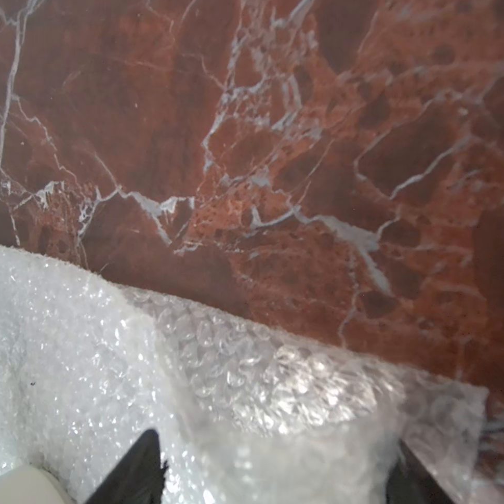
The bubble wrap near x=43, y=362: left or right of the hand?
Left
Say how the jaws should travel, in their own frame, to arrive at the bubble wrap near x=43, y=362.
Left 12.4 cm / down 5.3 cm / forward 8.3 cm
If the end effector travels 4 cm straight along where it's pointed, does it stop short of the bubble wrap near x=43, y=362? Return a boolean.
True
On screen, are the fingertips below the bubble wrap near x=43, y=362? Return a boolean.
True
